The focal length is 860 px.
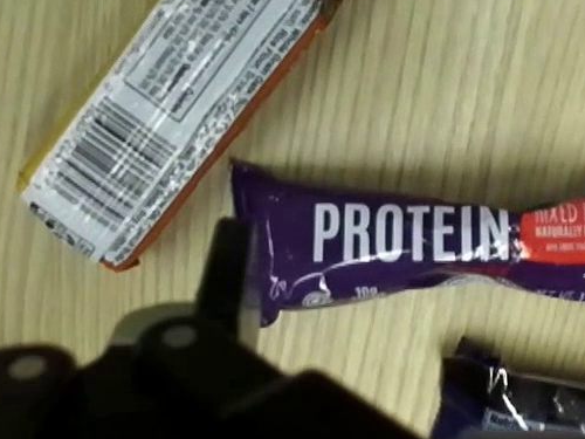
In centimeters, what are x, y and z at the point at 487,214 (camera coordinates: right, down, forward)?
(5.5, -0.1, 23.9)

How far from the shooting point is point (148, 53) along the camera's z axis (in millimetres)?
230

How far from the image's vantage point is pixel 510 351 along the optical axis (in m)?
0.286

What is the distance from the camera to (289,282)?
25.2 cm

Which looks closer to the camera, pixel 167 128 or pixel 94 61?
pixel 167 128

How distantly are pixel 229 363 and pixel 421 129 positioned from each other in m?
0.165

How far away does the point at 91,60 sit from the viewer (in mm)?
257

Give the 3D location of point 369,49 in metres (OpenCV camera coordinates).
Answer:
(0.023, -0.051, 0.254)

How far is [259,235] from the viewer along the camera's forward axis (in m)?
0.256

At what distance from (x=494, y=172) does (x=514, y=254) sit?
37 mm

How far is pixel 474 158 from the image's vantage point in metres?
0.264

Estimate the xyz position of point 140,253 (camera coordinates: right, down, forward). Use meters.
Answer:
(-0.044, 0.010, 0.256)

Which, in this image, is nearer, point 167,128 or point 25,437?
point 25,437

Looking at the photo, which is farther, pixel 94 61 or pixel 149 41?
pixel 94 61

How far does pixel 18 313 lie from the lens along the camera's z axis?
0.938ft

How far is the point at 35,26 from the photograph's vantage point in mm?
255

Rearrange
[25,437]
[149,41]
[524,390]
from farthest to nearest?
[524,390] > [149,41] > [25,437]

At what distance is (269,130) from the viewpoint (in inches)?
10.35

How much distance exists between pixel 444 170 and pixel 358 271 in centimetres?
4.6

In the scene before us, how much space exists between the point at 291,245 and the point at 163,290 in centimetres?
5.3

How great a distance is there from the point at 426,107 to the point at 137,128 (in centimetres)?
8.7

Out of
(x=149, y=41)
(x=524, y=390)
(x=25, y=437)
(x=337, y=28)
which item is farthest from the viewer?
(x=524, y=390)

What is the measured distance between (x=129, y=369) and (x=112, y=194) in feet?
0.432
